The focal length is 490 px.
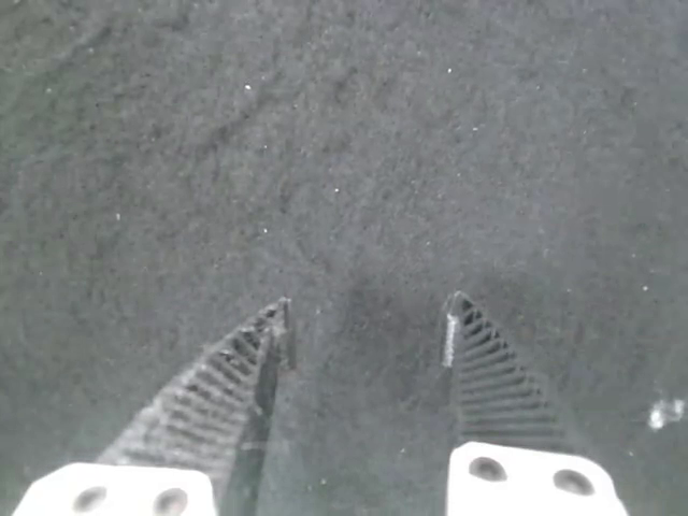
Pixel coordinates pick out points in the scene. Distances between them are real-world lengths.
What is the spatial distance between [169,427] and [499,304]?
98mm

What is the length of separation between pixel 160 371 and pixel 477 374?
0.094m

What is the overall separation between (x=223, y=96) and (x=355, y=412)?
102 millimetres

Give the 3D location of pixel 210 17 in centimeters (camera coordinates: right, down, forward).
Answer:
(-3.8, -6.9, 14.4)

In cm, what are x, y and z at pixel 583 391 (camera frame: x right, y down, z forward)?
(7.2, 4.1, 14.4)

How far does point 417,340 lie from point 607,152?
7.8 centimetres

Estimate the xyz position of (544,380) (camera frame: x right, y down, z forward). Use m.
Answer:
(0.041, 0.026, 0.097)

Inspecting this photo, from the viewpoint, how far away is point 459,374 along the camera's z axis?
10.0 centimetres

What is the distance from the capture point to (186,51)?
0.145 meters

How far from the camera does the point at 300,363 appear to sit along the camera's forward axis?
0.145m

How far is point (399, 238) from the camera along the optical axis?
0.144 meters

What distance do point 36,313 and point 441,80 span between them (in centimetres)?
13.9

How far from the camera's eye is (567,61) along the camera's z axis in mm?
143

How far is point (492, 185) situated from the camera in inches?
5.67

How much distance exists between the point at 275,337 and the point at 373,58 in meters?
0.086

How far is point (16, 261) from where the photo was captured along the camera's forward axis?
0.147 m

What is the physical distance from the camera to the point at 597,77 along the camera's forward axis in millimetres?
143

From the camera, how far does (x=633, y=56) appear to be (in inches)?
5.63
